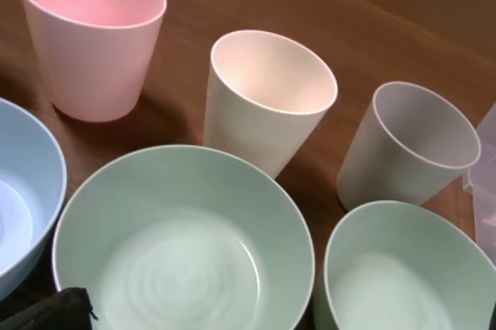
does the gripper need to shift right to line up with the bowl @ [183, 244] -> No.
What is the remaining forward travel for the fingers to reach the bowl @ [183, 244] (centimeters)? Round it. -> Approximately 12 centimeters.
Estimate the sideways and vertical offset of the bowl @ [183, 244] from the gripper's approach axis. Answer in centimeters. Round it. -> Left: 6 centimeters / down: 8 centimeters.
